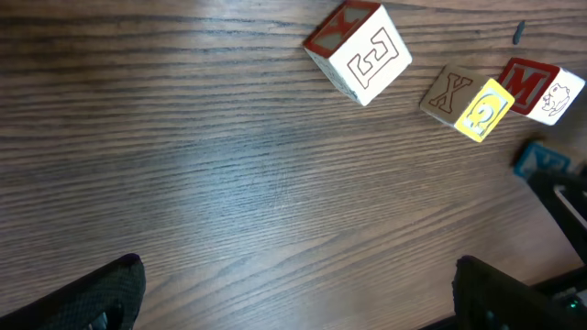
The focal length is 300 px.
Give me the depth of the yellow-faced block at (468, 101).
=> 15.5 cm.
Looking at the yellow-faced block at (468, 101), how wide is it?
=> 4.1 cm.
